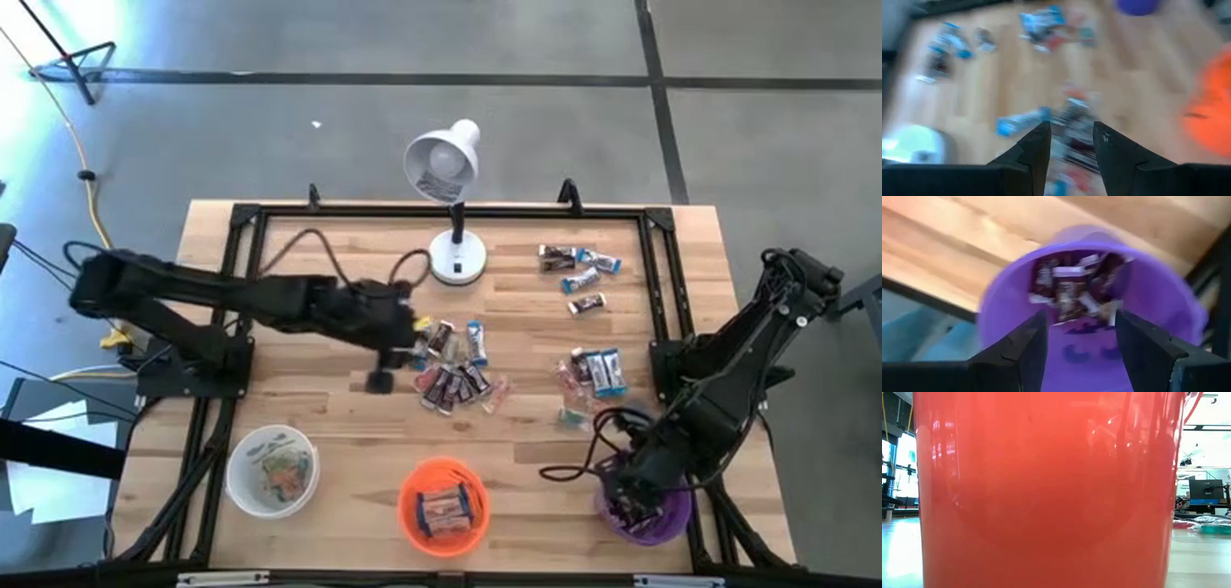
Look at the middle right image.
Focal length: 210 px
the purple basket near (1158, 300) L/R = right
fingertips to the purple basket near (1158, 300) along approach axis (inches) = 2.6
